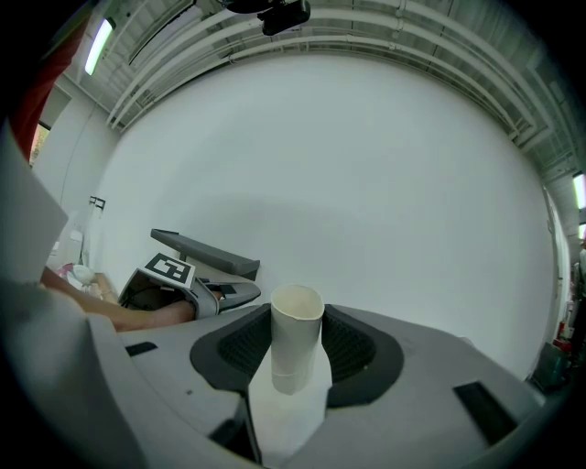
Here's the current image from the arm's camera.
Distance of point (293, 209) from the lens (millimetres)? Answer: approximately 299 mm
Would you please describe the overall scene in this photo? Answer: A wide fisheye view shows a grey gripper with black ribbed pads holding a pale, open-ended cylinder in front of a large white surface. To the left, a person's hand is by another grey gripper-like device with a black-and-white square marker on it. Pale pipes and bright lights can be seen around the upper edges.
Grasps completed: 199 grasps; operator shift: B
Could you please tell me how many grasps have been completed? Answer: 199 grasps have been completed.
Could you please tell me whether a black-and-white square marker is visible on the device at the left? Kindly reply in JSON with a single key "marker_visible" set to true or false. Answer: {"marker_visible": true}
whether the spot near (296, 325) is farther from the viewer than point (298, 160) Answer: no
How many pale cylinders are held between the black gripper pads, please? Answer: Just one cylinder.
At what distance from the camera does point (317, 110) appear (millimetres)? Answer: approximately 354 mm
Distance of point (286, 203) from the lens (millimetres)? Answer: approximately 304 mm
